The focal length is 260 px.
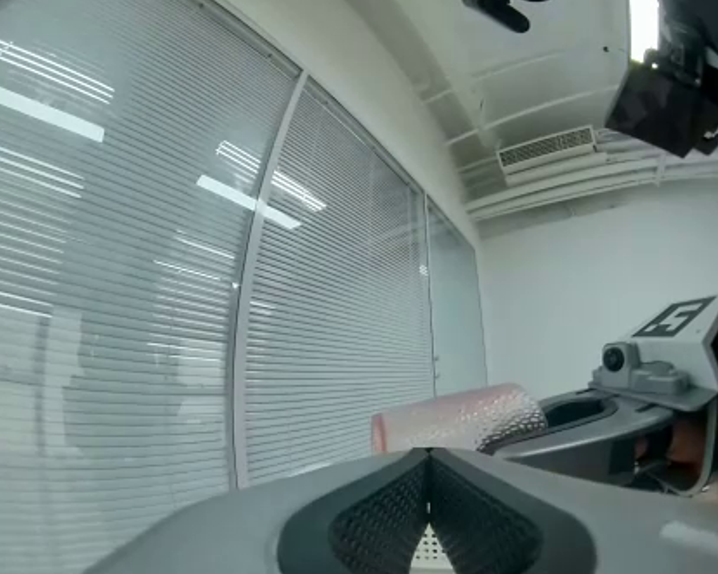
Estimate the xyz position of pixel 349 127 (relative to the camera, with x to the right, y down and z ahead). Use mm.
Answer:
(-84, -847, 1347)

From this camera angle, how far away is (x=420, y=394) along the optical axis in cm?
130.1

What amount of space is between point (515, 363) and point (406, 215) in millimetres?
1759

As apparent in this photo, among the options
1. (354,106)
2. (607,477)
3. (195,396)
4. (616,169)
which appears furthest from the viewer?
(616,169)

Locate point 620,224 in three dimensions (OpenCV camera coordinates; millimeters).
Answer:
(2543, -754, 1806)

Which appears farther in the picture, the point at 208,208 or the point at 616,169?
the point at 616,169

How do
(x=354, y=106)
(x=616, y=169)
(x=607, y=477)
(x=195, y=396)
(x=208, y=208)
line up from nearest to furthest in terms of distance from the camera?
(x=607, y=477) < (x=195, y=396) < (x=208, y=208) < (x=354, y=106) < (x=616, y=169)

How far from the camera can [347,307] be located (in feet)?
3.513

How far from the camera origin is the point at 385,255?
53.49 inches

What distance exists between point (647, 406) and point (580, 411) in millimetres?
53

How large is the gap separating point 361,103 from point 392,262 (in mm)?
1004

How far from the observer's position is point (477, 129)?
2235mm

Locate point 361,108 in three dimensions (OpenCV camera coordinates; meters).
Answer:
(-0.033, -1.062, 1.468)

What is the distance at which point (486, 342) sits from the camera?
236.7 centimetres

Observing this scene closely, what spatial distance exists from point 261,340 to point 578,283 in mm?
2659

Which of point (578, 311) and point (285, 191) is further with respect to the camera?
point (578, 311)

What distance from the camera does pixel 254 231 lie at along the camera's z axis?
843mm

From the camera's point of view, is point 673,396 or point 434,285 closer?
point 673,396

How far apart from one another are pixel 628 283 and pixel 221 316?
117.58 inches

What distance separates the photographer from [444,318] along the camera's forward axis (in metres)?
1.714

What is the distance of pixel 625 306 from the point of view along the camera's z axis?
1603 mm

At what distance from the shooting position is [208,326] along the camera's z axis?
68.5 cm

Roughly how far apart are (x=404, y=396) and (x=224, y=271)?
3.081 ft
